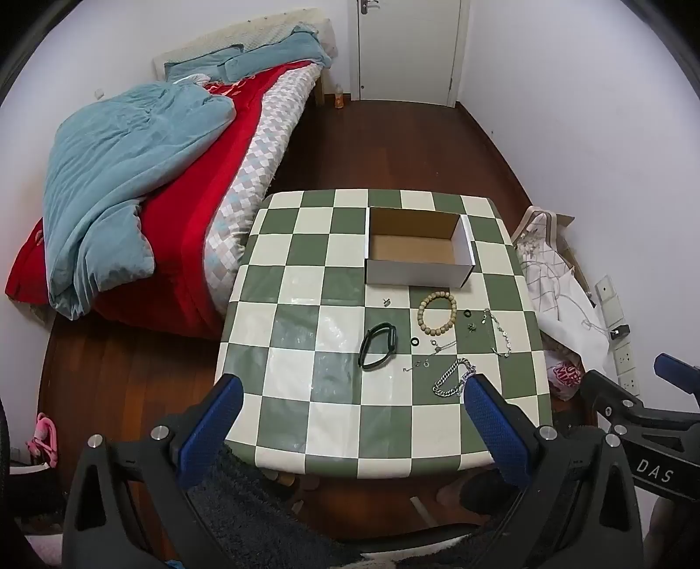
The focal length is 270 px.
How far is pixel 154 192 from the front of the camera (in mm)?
552

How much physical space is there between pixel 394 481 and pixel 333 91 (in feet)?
8.61

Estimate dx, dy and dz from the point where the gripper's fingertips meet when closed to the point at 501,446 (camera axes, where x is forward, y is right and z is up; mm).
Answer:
(-59, 52, -17)

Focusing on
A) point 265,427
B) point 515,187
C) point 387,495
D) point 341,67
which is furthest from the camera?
point 341,67

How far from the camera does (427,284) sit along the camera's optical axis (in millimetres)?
455

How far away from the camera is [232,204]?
0.57 metres

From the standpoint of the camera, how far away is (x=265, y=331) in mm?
430

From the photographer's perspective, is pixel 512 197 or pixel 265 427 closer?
pixel 265 427

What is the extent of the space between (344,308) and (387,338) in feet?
0.30

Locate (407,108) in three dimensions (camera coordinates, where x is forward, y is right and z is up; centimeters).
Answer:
(184.0, 46.9, 159.8)

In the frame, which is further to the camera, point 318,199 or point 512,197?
point 512,197

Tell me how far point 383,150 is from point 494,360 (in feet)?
4.79

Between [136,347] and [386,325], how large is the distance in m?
1.10

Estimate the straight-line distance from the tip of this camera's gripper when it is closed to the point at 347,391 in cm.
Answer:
27.3

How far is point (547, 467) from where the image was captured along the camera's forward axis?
4.8 centimetres

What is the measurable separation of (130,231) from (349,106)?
208.6 centimetres

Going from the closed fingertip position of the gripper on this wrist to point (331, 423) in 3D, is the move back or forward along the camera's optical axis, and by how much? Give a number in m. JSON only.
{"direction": "forward", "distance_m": 0.227}

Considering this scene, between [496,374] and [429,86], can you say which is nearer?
[496,374]

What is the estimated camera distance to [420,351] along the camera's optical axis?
0.41 meters

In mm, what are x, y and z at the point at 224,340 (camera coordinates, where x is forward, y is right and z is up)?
(422, -221, -77)

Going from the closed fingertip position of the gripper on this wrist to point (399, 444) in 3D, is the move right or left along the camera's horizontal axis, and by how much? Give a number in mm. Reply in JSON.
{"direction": "right", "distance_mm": 68}

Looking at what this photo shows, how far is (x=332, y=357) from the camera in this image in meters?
0.41

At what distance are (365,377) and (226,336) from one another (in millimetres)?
245

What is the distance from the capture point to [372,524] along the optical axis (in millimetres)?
584

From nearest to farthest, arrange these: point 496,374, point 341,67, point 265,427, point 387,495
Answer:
1. point 265,427
2. point 496,374
3. point 387,495
4. point 341,67

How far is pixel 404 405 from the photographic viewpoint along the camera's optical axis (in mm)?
369

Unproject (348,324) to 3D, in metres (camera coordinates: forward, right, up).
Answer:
(0.434, -0.007, -0.046)
